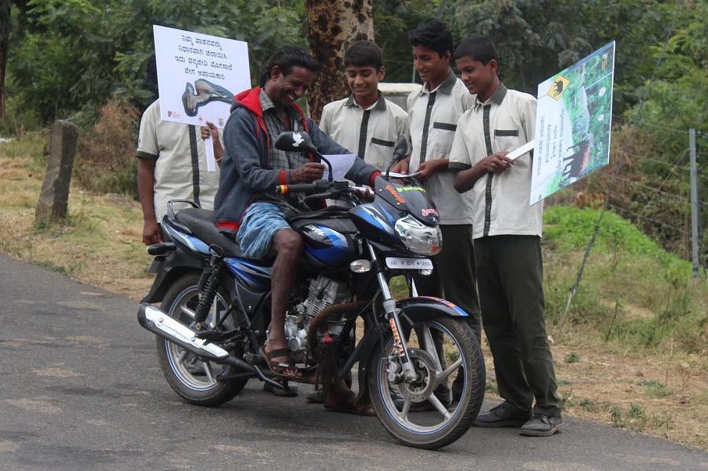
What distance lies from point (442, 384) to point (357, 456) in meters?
0.55

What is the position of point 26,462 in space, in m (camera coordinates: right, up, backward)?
(-1.40, -0.97, -5.08)

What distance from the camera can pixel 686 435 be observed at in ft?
20.7

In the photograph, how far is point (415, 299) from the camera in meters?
5.72

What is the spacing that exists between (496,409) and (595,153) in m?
1.45

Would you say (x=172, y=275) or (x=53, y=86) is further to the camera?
(x=53, y=86)

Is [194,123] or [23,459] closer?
[23,459]

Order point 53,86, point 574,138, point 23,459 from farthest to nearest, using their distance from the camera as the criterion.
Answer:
point 53,86 → point 574,138 → point 23,459

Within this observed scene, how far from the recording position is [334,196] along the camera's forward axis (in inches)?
234

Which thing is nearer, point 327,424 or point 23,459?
point 23,459

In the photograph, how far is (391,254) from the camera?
573 cm

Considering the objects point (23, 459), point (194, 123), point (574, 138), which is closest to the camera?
point (23, 459)

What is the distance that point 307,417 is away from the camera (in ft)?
20.8

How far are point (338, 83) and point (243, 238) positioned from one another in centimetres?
418

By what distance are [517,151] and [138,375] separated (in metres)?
2.67

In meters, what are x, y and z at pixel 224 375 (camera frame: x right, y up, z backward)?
(-0.69, -0.74, -6.32)

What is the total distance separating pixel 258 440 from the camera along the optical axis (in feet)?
18.8

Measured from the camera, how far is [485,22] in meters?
23.9

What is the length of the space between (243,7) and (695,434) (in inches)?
571

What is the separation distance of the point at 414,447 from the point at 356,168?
1.42 meters

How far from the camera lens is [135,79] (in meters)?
20.2

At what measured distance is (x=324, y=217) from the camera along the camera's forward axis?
232 inches

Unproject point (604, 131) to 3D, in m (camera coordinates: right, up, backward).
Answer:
(1.27, 0.53, -6.11)
